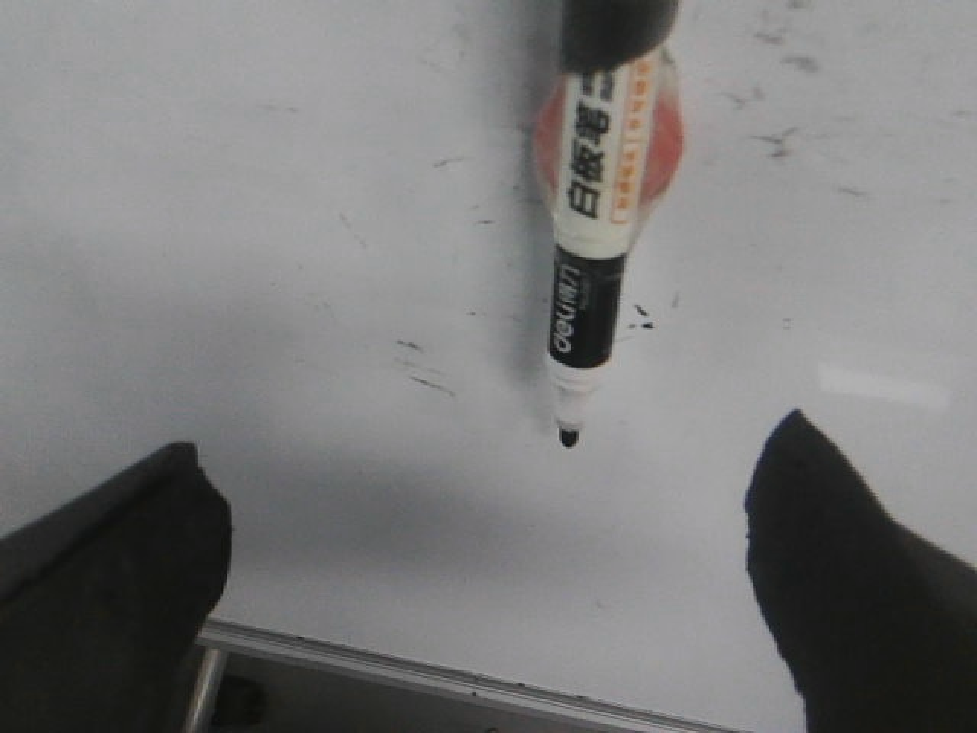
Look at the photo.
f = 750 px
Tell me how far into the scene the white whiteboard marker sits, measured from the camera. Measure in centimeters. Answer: around 14.5 centimeters
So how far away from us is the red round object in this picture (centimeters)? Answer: around 15.3 centimeters
